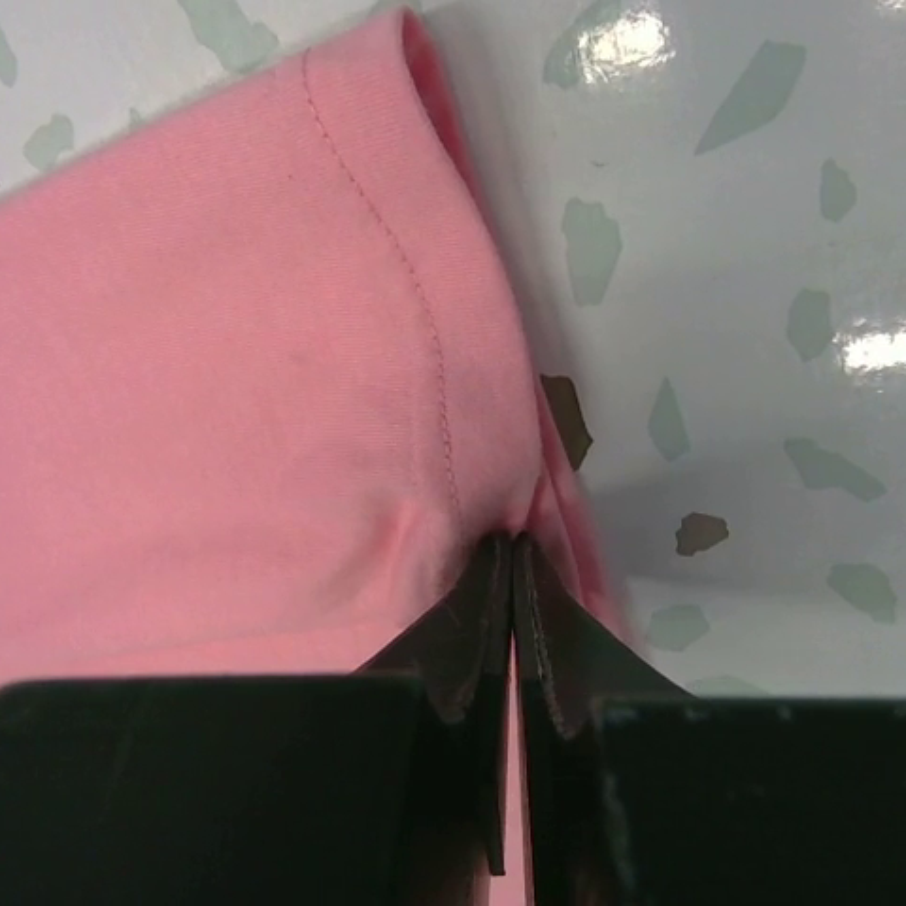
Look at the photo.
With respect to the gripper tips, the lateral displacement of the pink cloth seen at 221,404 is 0.060 metres to the left.
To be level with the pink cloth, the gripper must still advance 0.025 metres.
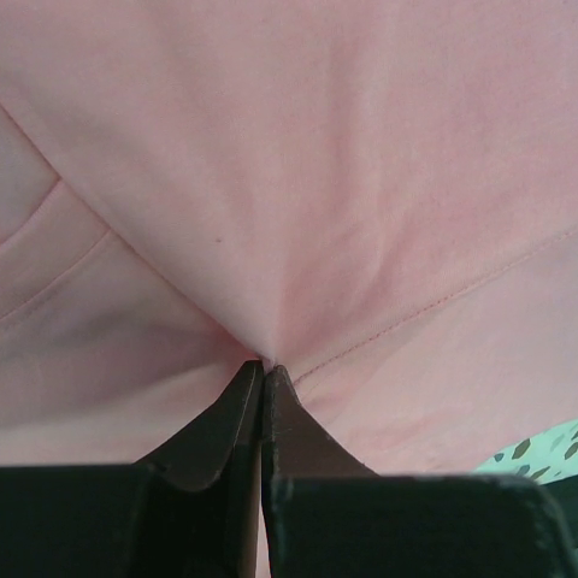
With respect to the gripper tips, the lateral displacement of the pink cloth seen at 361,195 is 0.029 metres to the right.
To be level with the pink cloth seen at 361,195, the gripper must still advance 0.033 metres.
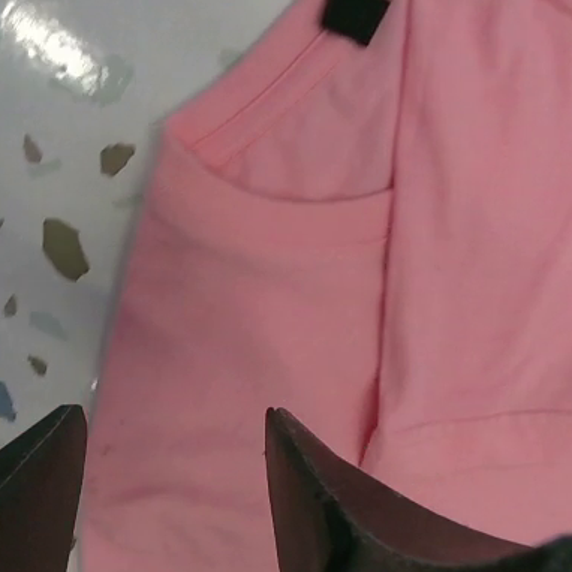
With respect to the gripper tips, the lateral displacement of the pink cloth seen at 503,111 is 0.115 metres to the right.
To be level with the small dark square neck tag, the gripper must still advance 0.115 metres.
